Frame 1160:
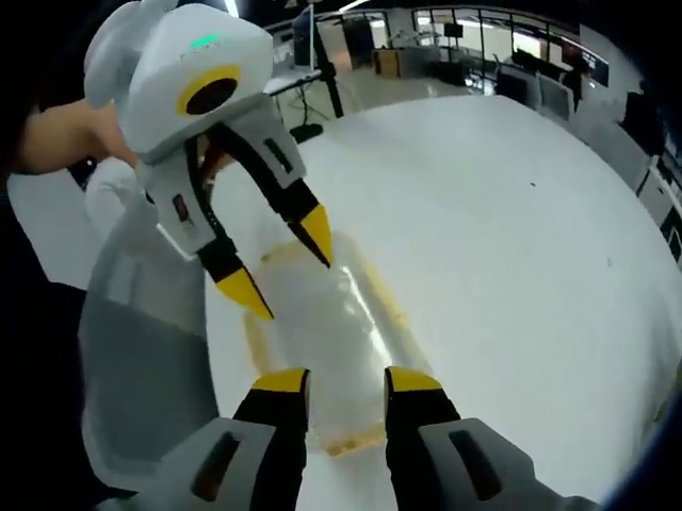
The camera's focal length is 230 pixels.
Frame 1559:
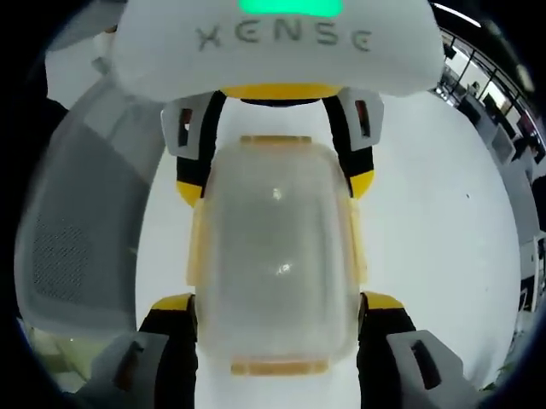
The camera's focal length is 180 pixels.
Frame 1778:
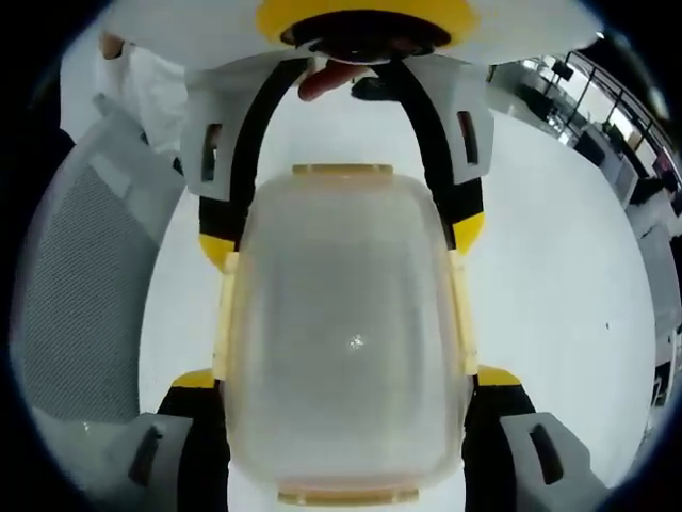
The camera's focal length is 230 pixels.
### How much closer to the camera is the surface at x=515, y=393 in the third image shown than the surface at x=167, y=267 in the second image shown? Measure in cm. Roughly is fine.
10 centimetres.

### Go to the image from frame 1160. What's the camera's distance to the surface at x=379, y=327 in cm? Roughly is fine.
22 centimetres.

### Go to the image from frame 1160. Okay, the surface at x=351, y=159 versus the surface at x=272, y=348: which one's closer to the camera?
The surface at x=272, y=348.

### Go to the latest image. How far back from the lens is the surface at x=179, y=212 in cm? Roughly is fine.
21 centimetres.

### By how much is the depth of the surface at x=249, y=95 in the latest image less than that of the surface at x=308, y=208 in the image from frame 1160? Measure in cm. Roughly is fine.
10 centimetres.

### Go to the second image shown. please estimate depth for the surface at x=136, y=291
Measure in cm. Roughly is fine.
16 centimetres.

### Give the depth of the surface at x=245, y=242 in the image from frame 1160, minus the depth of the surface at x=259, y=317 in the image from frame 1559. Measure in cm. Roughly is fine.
20 centimetres.

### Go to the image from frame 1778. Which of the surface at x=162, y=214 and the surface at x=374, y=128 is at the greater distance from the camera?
The surface at x=374, y=128.

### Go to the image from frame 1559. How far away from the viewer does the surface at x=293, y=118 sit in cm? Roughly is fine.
26 centimetres.

